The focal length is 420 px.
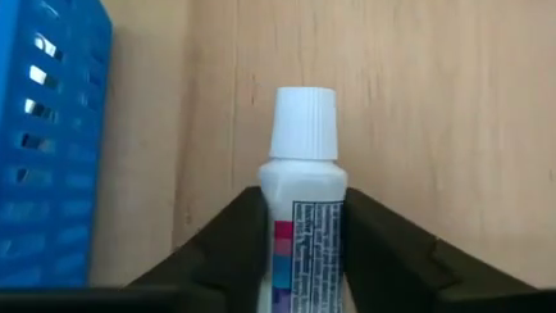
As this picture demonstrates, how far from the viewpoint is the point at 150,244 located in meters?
0.122

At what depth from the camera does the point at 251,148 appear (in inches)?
4.81

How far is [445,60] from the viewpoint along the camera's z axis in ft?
0.390

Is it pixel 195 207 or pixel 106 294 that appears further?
pixel 195 207

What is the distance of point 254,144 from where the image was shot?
4.81 inches

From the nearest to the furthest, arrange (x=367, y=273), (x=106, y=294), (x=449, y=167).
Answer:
1. (x=106, y=294)
2. (x=367, y=273)
3. (x=449, y=167)

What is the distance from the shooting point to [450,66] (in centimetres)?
11.8

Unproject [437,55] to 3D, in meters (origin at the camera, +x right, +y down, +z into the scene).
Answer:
(0.046, -0.029, 0.119)

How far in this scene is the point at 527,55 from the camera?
0.116 m

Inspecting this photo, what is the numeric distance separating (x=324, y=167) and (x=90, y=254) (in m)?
0.076

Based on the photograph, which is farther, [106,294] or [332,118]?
[332,118]

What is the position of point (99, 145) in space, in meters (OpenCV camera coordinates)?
(-0.054, -0.003, 0.123)

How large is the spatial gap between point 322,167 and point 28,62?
6.5 cm

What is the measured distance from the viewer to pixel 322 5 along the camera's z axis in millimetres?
124

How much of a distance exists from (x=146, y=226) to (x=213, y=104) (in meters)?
0.041

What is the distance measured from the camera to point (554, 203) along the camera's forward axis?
0.368 ft

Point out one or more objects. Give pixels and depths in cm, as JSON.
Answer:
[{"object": "blue tray", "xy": [19, 159], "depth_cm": 7.8}, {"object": "small tube", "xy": [302, 222], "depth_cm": 9.4}]

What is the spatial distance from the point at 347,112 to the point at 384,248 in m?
0.054
